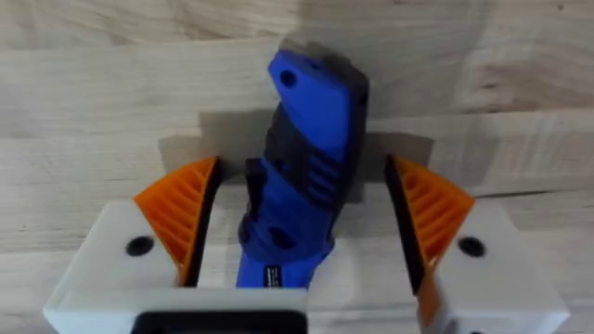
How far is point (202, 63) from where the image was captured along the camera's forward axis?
0.167 metres

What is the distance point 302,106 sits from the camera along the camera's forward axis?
0.166m

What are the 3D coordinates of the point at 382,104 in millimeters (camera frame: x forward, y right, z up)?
(180, 44, 31)

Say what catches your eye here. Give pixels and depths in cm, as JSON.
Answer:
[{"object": "screwdriver", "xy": [302, 167], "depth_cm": 17.8}]

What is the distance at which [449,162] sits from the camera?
0.657ft

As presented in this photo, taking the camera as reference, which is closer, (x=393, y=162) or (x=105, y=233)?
(x=105, y=233)

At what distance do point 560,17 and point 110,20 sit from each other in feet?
0.687

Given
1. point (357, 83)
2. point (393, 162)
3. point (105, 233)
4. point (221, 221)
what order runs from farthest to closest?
point (221, 221) > point (393, 162) > point (357, 83) > point (105, 233)

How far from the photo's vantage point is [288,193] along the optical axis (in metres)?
0.185

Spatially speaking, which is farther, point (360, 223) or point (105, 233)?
point (360, 223)

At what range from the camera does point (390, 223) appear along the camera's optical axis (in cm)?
22.3

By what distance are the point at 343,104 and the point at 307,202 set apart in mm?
57

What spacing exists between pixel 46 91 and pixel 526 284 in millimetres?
230

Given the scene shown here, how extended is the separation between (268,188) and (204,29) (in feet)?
0.283

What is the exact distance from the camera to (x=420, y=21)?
159 millimetres

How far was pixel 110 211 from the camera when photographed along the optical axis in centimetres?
15.5

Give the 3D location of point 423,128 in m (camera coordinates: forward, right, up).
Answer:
(0.188, 0.068, 0.019)

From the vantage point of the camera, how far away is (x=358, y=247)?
9.22 inches
